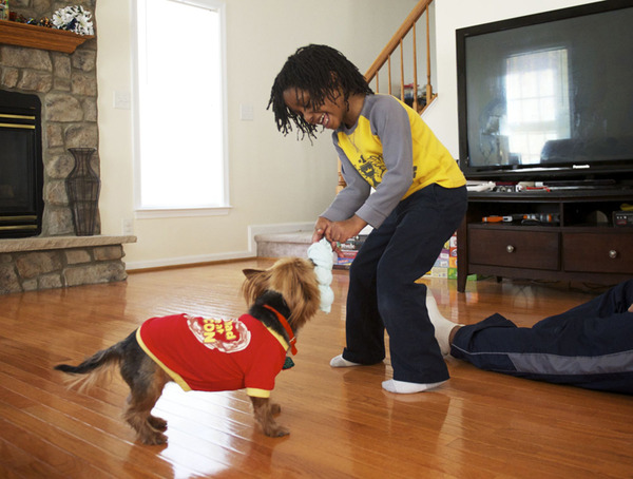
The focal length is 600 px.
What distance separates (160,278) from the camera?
14.6 ft

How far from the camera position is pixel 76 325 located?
2.76m

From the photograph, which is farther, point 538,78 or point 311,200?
point 311,200

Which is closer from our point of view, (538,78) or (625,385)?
(625,385)

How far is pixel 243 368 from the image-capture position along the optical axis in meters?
1.36

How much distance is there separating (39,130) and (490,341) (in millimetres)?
3597

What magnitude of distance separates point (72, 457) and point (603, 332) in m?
1.35

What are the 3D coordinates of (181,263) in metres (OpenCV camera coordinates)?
(-1.16, 0.20, 5.17)

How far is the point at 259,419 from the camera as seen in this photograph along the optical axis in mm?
1403

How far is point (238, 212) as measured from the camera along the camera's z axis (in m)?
5.63

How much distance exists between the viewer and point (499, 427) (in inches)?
57.1

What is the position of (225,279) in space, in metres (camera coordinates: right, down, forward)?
(-0.66, 0.28, 4.31)

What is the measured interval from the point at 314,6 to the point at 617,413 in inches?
216

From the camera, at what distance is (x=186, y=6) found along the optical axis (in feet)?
17.1

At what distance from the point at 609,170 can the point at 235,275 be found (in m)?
2.59

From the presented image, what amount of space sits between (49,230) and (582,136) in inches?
140

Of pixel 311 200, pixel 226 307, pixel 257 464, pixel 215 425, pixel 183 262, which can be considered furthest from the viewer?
pixel 311 200

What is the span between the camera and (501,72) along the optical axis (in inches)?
141

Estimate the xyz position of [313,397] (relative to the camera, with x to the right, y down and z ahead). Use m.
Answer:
(-0.01, 0.45, 1.72)

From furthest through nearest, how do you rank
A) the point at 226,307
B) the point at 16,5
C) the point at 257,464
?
the point at 16,5
the point at 226,307
the point at 257,464

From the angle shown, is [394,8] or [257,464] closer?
[257,464]

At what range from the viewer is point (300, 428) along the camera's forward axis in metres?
1.46

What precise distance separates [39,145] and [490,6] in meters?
3.29
